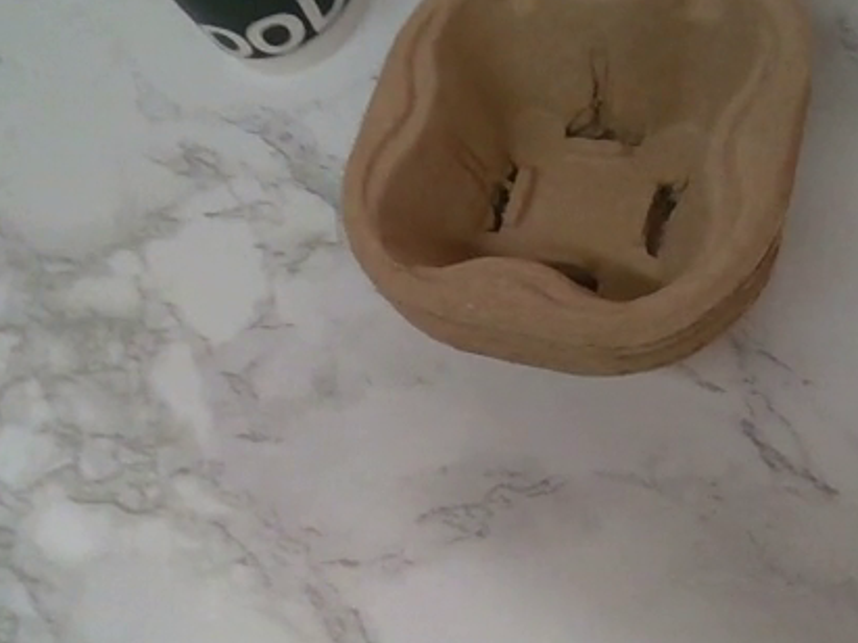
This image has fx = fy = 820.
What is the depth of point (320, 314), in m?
0.278
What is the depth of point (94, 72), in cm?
34.8
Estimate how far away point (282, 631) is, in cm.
25.3
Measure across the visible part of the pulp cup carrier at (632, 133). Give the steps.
Actual span ≈ 10.4 cm
Opposite edges: (377, 87), (796, 163)
Span in the image = √((796 − 377)² + (163 − 87)²) = 426 px
